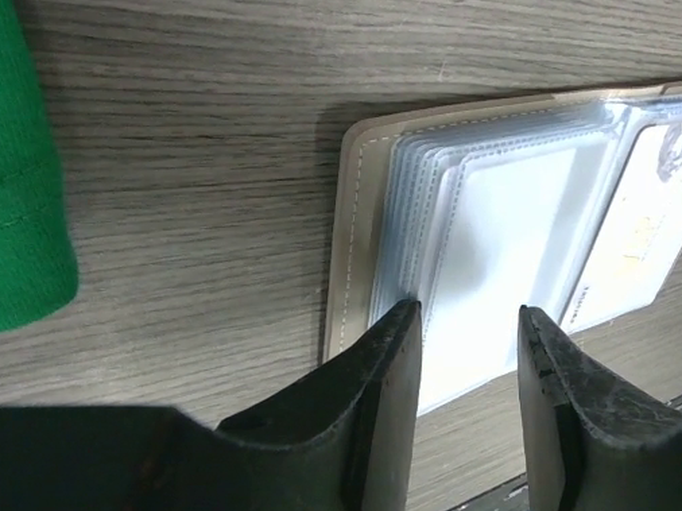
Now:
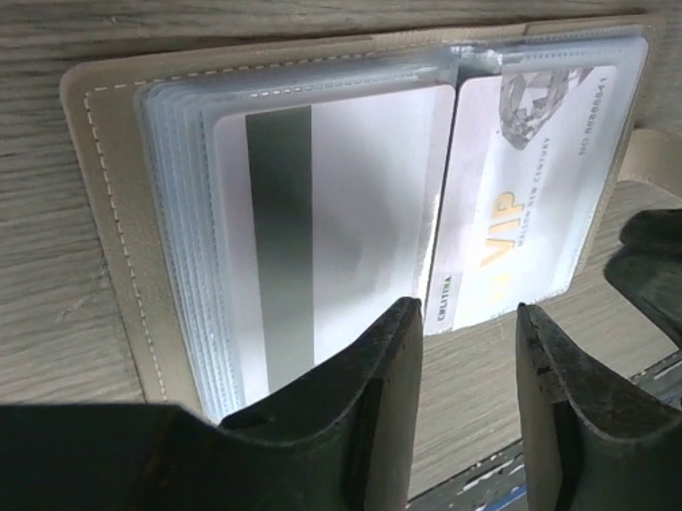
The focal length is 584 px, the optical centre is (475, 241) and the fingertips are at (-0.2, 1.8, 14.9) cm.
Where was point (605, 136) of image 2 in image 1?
out of view
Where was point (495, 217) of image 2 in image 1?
[632, 237]
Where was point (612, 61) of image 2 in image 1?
out of view
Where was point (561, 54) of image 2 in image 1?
out of view
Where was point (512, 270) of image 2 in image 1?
[632, 282]
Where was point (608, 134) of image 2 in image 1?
out of view
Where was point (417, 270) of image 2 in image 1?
[560, 282]
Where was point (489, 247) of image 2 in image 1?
[622, 262]
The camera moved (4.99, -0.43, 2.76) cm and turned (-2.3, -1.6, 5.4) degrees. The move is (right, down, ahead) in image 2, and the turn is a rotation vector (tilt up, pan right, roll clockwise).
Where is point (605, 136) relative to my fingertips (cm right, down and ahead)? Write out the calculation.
Match in image 1: out of view, so can't triangulate
Estimated depth ≈ 18.5 cm
Right of the camera = (x − centre x) × depth / focal length = (605 − 475) × 18.5 / 584 = 4.1 cm
Down from the camera = (y − centre y) × depth / focal length = (136 − 241) × 18.5 / 584 = -3.3 cm
From the fingertips = (right, down, depth) − fingertips = (4.1, -3.3, 18.5) − (-0.2, 1.8, 14.9) = (4.3, -5.1, 3.6) cm
Between the fingers? no
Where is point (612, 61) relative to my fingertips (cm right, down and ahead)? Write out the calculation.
Match in image 1: out of view, so can't triangulate
Estimated depth ≈ 16.5 cm
Right of the camera = (x − centre x) × depth / focal length = (612 − 475) × 16.5 / 584 = 3.9 cm
Down from the camera = (y − centre y) × depth / focal length = (61 − 241) × 16.5 / 584 = -5.1 cm
From the fingertips = (right, down, depth) − fingertips = (3.9, -5.1, 16.5) − (-0.2, 1.8, 14.9) = (4.1, -6.9, 1.6) cm
Between the fingers? no
